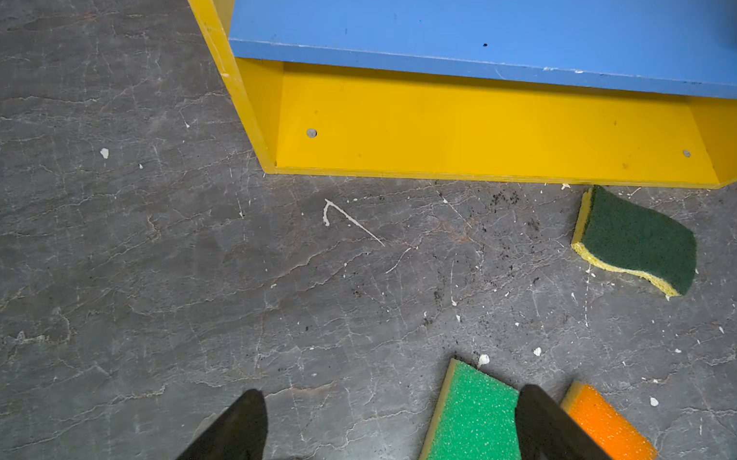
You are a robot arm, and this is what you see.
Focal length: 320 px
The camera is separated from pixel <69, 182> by 303 mm.
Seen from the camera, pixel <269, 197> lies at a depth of 310 mm.
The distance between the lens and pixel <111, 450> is 244 mm.
